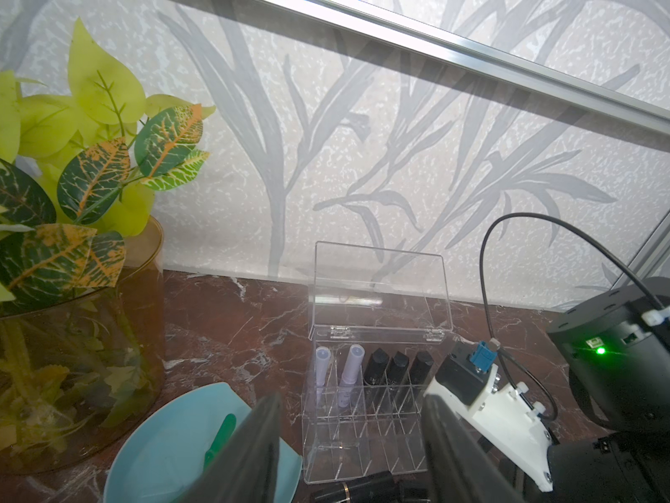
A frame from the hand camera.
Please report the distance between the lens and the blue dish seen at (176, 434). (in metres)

0.28 metres.

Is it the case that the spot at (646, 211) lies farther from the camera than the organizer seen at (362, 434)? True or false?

True.

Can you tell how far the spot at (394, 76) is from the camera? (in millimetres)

417 millimetres.

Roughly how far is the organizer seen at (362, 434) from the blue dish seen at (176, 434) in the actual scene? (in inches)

7 inches.

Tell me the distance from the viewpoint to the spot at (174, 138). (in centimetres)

22 centimetres.

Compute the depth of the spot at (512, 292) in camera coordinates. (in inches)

25 inches.

